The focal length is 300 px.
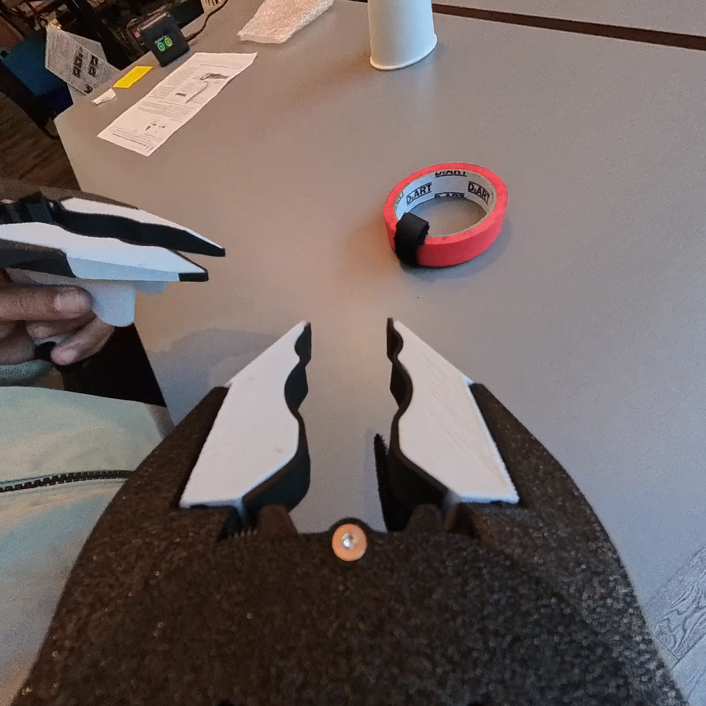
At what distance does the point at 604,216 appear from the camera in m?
0.23

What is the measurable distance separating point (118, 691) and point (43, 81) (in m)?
3.90

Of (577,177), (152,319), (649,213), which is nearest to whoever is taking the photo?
(649,213)

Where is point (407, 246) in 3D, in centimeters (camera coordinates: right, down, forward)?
(4.3, -8.4, 23.4)

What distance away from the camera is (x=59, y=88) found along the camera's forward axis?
2.32 m

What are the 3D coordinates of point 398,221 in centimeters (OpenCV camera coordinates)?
(3.5, -10.3, 23.2)

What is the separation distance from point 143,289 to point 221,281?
0.306ft

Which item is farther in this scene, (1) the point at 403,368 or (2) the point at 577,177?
(2) the point at 577,177

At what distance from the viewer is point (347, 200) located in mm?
315

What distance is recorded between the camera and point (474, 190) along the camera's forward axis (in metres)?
0.26

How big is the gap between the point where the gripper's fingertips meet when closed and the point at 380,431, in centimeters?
9.1

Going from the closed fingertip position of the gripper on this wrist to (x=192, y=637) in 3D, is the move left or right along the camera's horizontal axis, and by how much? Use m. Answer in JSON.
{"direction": "left", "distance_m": 0.022}

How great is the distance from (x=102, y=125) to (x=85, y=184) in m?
0.21

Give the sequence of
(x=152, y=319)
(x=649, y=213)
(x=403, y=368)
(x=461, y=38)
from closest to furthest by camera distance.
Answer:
(x=403, y=368)
(x=649, y=213)
(x=152, y=319)
(x=461, y=38)

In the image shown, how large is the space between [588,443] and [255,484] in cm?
19.3

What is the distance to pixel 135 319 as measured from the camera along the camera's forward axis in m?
0.32

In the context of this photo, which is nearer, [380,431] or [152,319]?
[380,431]

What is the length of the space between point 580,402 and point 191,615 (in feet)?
0.71

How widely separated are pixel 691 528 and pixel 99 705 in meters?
0.23

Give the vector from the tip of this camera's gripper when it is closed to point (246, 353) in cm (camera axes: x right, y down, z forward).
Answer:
(-9.5, 1.5, 11.3)

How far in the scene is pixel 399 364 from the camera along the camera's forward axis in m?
0.10

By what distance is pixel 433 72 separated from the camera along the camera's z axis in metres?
0.37

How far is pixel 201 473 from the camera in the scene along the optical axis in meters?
0.07

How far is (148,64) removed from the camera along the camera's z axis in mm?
686

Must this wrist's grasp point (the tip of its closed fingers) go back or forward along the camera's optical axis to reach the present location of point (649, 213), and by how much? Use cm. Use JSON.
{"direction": "forward", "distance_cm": 6.9}

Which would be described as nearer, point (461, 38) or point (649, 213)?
point (649, 213)

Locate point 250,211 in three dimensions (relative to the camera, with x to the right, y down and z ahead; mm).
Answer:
(-122, -169, 352)
